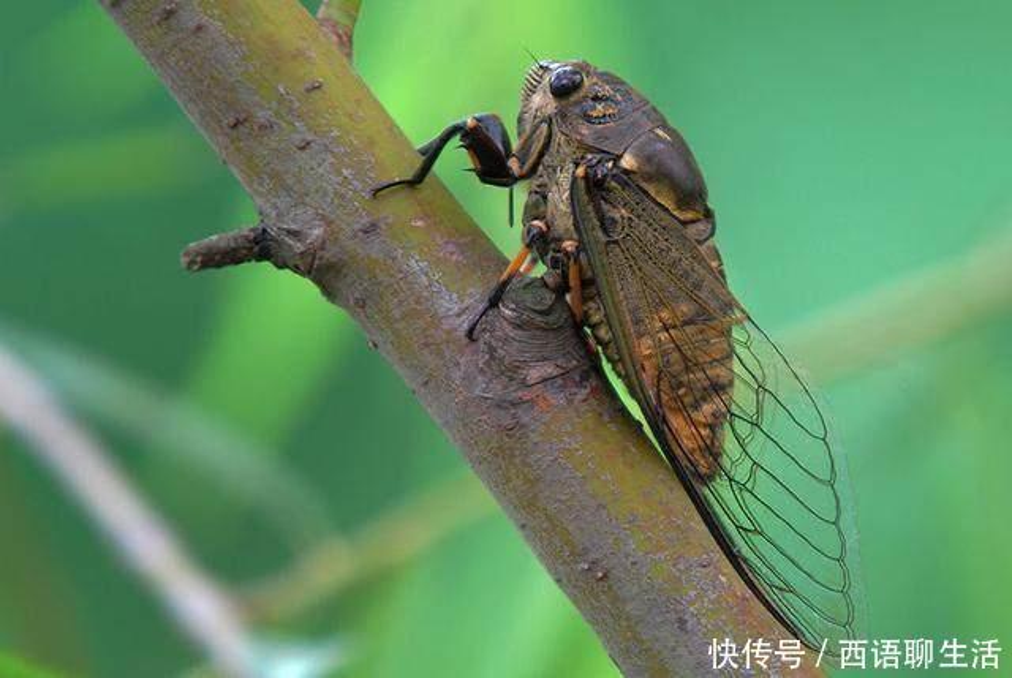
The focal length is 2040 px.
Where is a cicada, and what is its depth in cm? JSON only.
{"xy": [674, 332], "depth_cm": 19.5}
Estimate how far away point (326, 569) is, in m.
0.249
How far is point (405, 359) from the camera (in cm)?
16.2
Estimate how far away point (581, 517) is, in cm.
15.9
